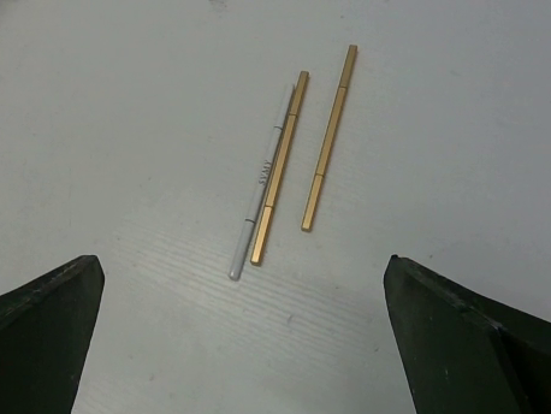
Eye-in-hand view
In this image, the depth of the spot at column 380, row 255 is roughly 307 mm.
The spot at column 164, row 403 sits 283 mm from the camera.
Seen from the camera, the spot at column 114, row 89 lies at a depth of 370 mm.
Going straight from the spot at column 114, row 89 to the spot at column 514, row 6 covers 315 mm.
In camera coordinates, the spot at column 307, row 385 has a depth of 282 mm.
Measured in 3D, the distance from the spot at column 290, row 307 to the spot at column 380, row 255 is 66 mm.
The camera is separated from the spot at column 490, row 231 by 307 mm.
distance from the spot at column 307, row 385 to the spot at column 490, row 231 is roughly 149 mm
